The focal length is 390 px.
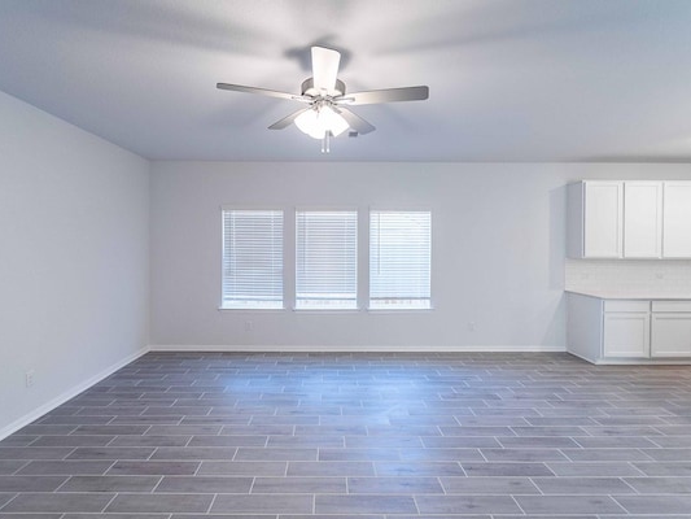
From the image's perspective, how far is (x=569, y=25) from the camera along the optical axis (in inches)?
82.4

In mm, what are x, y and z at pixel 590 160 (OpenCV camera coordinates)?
(3177, -1290, 5277)

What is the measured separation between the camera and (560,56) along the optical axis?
7.95ft

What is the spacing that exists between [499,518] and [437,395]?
5.59 ft

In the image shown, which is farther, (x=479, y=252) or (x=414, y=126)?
(x=479, y=252)

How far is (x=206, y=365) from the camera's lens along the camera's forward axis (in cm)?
465

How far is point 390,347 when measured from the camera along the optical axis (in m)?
5.38

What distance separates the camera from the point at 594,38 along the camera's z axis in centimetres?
222

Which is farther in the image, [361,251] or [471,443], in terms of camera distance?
[361,251]

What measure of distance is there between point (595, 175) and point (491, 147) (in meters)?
1.93

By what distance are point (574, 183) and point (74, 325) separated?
6.11 metres

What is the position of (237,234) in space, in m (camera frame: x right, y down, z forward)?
(-1.47, -0.34, 5.28)

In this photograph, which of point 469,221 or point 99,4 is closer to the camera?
point 99,4

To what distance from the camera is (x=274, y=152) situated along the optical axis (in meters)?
4.72

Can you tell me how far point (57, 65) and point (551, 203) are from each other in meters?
5.54

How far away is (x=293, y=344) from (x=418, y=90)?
3.93 metres

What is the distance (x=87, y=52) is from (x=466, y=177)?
4460 mm

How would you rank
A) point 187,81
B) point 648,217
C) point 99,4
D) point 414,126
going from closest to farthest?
point 99,4, point 187,81, point 414,126, point 648,217

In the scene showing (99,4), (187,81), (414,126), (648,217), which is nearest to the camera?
(99,4)

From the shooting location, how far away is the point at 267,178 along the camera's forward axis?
5263 millimetres

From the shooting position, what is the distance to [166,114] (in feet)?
11.0

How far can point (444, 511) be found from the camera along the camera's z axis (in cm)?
219

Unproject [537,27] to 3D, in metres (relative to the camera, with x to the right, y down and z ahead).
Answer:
(1.00, -1.21, 2.11)
